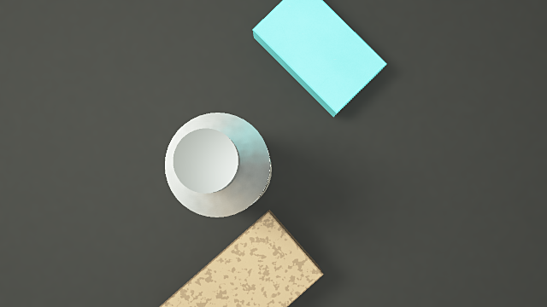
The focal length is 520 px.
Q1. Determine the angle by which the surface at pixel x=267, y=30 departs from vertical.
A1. 90°

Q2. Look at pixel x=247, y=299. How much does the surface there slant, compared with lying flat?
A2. 0°

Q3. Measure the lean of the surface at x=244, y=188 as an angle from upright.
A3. 27°

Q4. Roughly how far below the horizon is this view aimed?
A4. 87°

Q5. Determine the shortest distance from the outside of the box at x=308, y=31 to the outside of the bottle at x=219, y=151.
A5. 53 millimeters

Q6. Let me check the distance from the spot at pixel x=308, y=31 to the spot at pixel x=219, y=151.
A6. 169 millimeters

